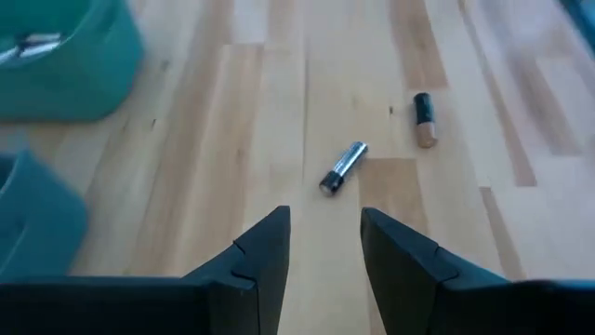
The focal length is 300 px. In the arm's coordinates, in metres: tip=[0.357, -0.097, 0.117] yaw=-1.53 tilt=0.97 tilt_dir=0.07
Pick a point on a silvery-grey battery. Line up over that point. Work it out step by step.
Silvery-grey battery: at (333, 180)
Spot straight below the gripper: (323, 294)
Offset right in the image ≈ 0.009 m
Offset up in the image ≈ 0.075 m
Image right, in the arm's axes = (cos(yaw), sin(yaw)) = (cos(-1.53), sin(-1.53)) = (0.041, -0.999)
Image up, in the arm's axes = (-sin(yaw), cos(yaw)) = (0.999, 0.041)
Move = offset right · image right + offset up · image up = 0.009 · (0.041, -0.999) + 0.075 · (0.999, 0.041) = (0.075, -0.006) m
Goal = tip + move = (0.357, -0.097) + (0.075, -0.006) = (0.432, -0.103) m
Length of the move = √(0.075² + (-0.006)²) = 0.075 m
Lined up before the move (within 0.02 m)? 0.075 ≥ 0.02, so no
